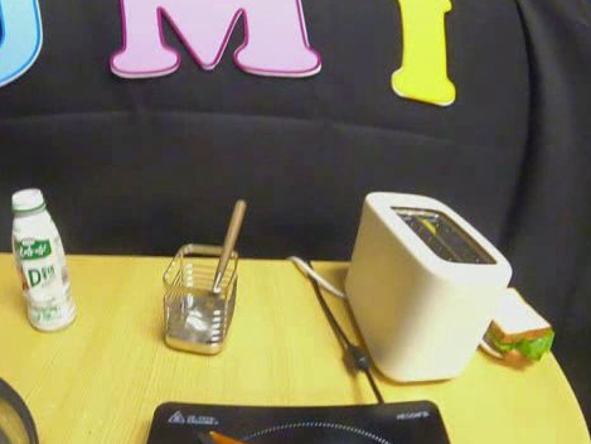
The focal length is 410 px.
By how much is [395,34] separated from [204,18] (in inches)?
15.55

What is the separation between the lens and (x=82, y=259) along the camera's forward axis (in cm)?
64.3

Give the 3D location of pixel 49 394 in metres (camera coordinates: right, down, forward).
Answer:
(-0.249, 0.216, 0.339)

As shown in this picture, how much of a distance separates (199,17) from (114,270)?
553mm

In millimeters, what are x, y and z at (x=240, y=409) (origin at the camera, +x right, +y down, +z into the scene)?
(-36, 186, 327)

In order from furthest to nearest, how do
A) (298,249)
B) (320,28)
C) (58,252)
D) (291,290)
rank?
(298,249), (320,28), (291,290), (58,252)

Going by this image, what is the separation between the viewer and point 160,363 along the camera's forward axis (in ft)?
1.403

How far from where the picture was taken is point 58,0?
55.0 cm

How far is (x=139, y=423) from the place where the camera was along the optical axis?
335 millimetres

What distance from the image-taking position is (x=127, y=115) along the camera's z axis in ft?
2.235

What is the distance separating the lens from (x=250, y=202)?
0.816 meters

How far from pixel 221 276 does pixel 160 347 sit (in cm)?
12.6

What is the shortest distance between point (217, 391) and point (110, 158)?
529mm

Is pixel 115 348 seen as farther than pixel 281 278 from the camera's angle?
No

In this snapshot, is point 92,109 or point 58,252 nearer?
point 58,252

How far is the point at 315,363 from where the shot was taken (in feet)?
1.545

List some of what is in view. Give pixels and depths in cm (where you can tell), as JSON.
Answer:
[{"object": "white toaster", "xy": [421, 288], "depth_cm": 40.3}, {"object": "sandwich", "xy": [521, 329]}, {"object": "worktop", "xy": [103, 357], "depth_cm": 41.8}, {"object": "wire holder", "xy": [198, 304]}, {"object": "white bottle", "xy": [43, 262], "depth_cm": 40.5}]

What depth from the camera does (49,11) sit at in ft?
1.802
